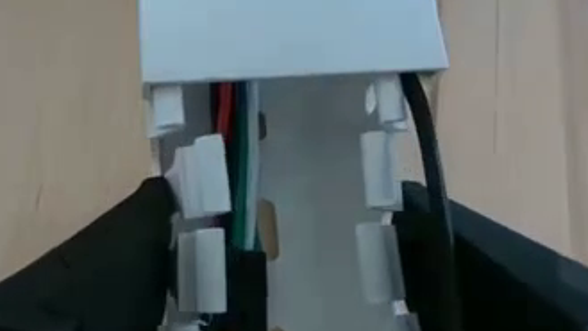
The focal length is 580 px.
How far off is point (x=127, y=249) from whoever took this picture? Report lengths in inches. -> 2.9 in
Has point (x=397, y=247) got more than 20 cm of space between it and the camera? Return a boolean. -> false
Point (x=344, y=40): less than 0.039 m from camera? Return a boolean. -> false
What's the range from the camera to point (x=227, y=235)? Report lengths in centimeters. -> 10.5 cm
